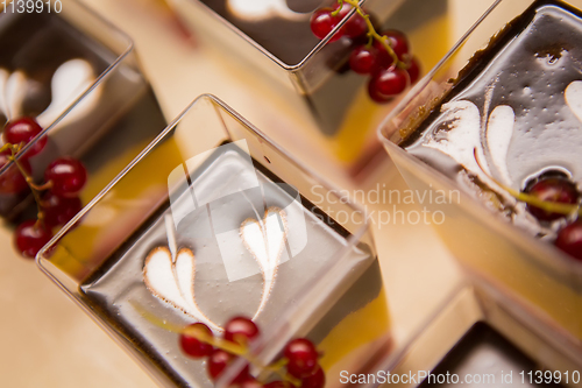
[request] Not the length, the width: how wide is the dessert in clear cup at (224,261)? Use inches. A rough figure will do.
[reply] 2
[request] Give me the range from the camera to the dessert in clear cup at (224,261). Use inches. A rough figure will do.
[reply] 8
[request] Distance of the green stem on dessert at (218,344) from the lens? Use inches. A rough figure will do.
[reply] 7
